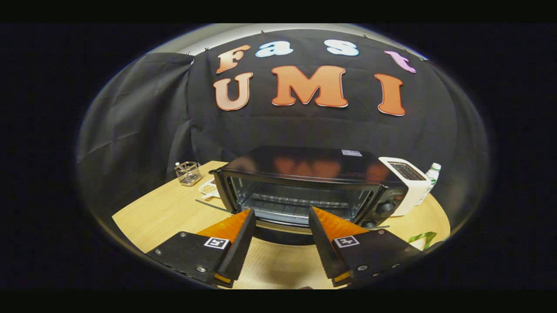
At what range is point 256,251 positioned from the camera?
257 mm

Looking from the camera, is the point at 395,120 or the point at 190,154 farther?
the point at 190,154

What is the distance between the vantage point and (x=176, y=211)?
36.2 cm

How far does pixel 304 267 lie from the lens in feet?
0.685

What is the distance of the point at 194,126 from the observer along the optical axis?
964mm

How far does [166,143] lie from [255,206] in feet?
3.360

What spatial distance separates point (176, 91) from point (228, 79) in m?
0.507

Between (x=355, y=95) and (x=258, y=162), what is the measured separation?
61.3 cm

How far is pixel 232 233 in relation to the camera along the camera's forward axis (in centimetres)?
9.3

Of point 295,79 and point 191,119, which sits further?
point 191,119

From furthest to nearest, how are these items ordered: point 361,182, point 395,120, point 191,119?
point 191,119
point 395,120
point 361,182

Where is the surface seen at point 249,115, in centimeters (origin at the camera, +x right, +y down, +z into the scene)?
(-19.4, -31.8, 79.4)

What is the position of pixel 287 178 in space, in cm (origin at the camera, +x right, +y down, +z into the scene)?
(1.0, 3.1, 24.6)

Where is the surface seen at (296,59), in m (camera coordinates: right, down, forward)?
(0.075, -0.631, 0.563)

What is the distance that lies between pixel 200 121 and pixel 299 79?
2.628 feet

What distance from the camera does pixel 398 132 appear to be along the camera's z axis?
1.823ft

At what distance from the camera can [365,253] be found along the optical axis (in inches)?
2.10

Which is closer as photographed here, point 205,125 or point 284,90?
point 284,90

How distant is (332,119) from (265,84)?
16.79 inches

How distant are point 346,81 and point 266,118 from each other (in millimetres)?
497

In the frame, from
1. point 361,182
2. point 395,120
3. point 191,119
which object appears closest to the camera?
point 361,182

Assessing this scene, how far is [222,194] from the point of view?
1.020ft

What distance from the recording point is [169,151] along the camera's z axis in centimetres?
87.8
